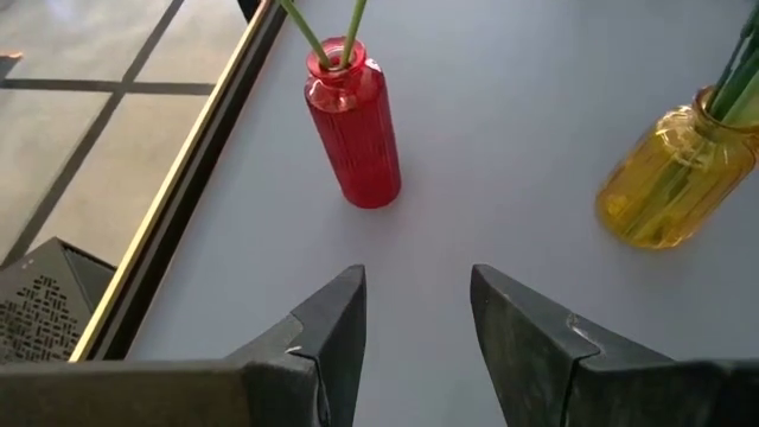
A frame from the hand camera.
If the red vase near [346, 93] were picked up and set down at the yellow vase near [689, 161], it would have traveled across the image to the right.
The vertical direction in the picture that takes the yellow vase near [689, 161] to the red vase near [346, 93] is up.
